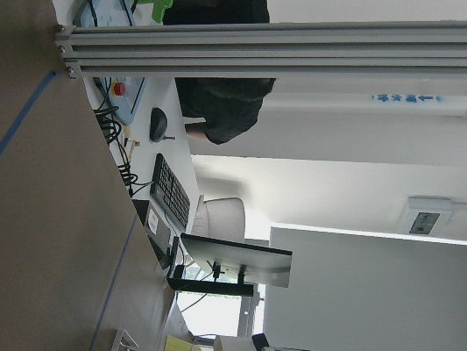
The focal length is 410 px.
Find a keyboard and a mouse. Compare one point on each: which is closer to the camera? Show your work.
Keyboard: pixel (167, 190), depth ≈ 140.4 cm
Mouse: pixel (158, 123), depth ≈ 124.4 cm
Comparison: 124.4 < 140.4
Answer: mouse
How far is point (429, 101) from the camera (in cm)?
231.2
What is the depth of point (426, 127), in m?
2.347
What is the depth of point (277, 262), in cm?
117.9
